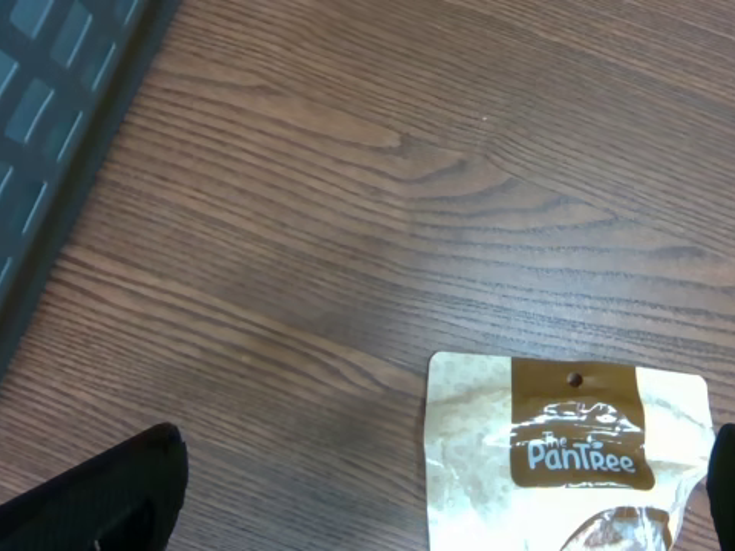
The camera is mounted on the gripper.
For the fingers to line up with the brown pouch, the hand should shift 65 mm to the right.
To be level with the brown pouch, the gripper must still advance 114 mm.
